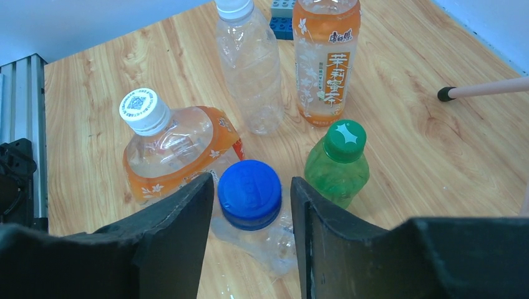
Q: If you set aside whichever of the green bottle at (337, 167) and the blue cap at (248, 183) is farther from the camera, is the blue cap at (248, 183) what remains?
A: yes
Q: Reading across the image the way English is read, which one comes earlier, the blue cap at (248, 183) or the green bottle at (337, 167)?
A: the blue cap
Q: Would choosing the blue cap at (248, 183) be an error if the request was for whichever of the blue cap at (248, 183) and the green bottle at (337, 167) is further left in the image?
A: no
